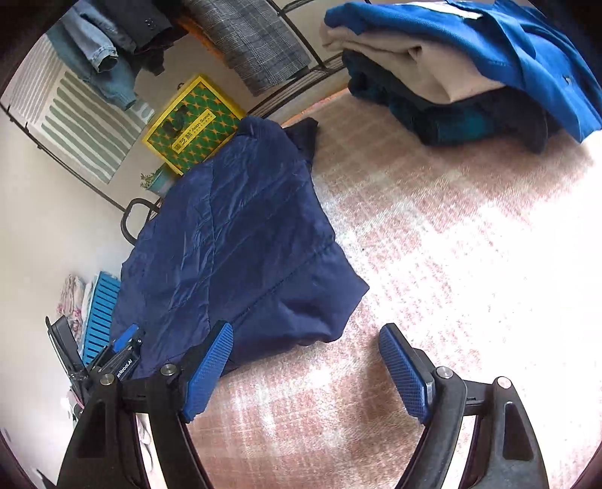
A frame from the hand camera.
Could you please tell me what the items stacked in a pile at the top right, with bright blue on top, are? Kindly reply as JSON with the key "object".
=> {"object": "folded clothes"}
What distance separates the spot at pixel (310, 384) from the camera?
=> ~5.5 inches.
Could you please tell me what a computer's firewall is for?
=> Blocking unwanted network traffic.
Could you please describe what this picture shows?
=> An open gripper with blue pads reaches over a pinkish checked cloth surface where a dark navy garment is spread out, with a pile of folded clothes, a yellow and green patterned box and hanging clothes beyond.
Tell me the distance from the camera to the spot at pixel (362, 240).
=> ~6.5 inches.
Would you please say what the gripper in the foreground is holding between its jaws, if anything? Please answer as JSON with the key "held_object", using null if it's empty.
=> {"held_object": null}
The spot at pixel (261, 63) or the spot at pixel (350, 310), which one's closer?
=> The spot at pixel (350, 310).
